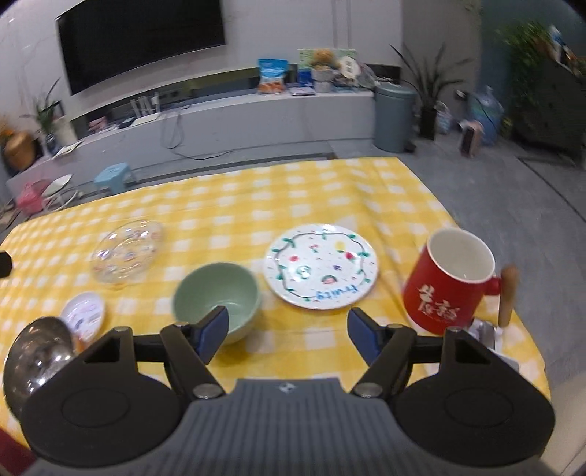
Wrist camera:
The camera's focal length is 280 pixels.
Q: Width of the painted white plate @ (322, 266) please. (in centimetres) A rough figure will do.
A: I'd estimate 15 centimetres.
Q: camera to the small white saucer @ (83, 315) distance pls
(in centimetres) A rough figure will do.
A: Estimated at 31 centimetres.
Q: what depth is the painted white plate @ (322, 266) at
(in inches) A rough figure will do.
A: Estimated at 14 inches.
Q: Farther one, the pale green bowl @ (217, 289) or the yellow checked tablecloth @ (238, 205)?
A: I'd go with the yellow checked tablecloth.
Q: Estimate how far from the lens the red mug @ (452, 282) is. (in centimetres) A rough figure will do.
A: The depth is 22 centimetres.
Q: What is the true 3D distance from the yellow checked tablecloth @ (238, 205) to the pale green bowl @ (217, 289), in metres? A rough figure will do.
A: My estimate is 0.21 metres.
